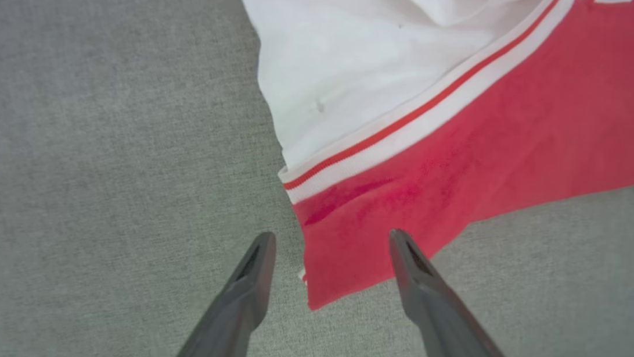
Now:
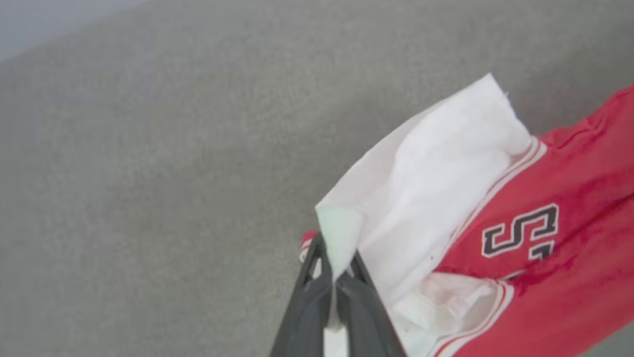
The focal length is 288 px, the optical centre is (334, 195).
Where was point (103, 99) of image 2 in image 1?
out of view
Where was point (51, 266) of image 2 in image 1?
out of view
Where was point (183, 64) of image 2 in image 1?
out of view
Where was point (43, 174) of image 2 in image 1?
out of view
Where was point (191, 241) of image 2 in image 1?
[129, 80]
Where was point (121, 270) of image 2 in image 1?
[24, 115]
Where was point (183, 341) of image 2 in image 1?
[106, 227]
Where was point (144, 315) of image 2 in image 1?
[52, 184]
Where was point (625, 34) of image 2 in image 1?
out of view
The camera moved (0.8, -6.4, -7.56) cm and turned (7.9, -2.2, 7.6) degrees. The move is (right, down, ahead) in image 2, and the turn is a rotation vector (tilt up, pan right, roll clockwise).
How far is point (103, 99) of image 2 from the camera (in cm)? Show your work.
Same point in image 1: out of view, so can't triangulate
Depth ≈ 26.4 cm
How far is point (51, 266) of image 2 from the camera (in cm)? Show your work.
Same point in image 1: out of view, so can't triangulate
Depth ≈ 24.8 cm
